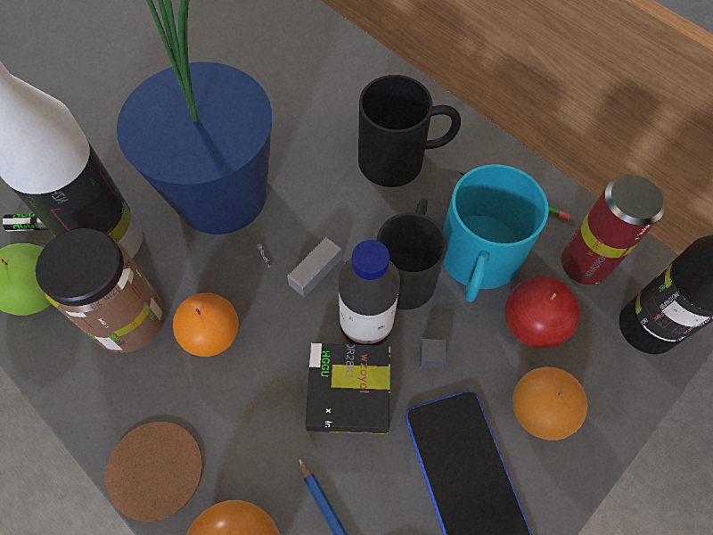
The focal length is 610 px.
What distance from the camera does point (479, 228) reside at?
2.190ft

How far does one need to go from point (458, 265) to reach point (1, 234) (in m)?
0.496

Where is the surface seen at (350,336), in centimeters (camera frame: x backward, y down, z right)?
(-59.4, 6.8, -0.6)

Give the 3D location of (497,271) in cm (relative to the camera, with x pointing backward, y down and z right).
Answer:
(-60.2, 0.4, 14.0)

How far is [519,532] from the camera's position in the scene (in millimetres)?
529

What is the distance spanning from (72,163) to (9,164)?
47mm

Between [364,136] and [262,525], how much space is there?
0.387 metres

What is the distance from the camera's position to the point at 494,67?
0.830m

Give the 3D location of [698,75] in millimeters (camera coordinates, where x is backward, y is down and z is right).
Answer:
(-625, -198, 352)

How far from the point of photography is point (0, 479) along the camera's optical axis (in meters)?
1.192

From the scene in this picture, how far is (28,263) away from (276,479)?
0.313m

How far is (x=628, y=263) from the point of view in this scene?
2.148 ft

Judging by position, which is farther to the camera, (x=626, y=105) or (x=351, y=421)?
(x=626, y=105)

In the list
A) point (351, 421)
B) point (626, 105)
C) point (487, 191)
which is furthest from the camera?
point (626, 105)

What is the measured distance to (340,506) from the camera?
546 millimetres

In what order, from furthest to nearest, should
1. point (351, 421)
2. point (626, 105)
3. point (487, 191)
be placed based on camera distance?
point (626, 105) → point (487, 191) → point (351, 421)

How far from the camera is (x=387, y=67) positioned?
0.775 meters

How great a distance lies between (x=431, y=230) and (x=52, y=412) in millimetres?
404

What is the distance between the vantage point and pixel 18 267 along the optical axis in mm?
575

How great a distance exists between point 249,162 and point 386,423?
26.7 cm

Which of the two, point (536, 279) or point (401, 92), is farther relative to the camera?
point (401, 92)

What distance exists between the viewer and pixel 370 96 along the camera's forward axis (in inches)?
25.55

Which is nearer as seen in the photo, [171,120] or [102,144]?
[171,120]
